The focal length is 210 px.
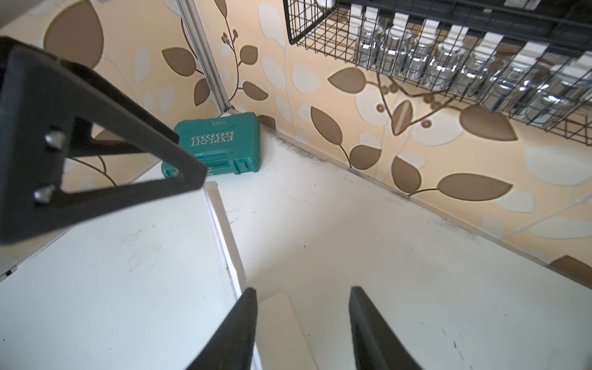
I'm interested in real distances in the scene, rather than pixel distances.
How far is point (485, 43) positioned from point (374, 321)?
202 mm

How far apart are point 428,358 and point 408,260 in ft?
0.471

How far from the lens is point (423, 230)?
1.458 ft

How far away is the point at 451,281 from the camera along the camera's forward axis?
0.386m

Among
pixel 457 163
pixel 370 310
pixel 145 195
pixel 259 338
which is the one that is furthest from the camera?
pixel 457 163

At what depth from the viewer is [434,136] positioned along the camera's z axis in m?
0.394

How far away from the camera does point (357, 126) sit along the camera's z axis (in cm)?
46.8

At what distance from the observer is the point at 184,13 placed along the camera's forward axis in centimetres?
55.6

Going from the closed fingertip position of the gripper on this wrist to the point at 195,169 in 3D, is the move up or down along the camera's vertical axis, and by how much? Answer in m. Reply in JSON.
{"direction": "up", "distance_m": 0.058}

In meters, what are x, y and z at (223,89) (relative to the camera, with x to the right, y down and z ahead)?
(-0.267, -0.294, 0.712)

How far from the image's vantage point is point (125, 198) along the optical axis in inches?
4.19

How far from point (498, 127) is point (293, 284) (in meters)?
0.429

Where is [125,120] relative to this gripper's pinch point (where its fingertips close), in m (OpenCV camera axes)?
(-0.083, -0.077, 0.001)

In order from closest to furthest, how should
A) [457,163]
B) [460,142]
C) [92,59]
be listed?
[460,142] < [457,163] < [92,59]

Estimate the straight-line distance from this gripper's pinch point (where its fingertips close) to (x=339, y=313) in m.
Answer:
0.326

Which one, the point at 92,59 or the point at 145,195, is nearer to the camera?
the point at 145,195

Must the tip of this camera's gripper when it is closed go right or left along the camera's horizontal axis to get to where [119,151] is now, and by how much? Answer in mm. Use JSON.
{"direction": "left", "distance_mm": 116}

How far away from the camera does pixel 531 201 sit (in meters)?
0.384

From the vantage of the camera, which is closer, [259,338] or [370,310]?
[370,310]

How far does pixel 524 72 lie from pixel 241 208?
484mm

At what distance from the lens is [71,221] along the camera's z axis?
9.3 centimetres

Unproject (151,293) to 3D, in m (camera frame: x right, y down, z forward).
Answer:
(-0.291, 0.203, 0.403)

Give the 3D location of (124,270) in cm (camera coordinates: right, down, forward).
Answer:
(-36.7, 17.3, 43.1)

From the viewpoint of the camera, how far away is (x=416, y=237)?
17.20 inches

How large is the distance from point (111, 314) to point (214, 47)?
645 millimetres

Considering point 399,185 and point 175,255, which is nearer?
point 175,255
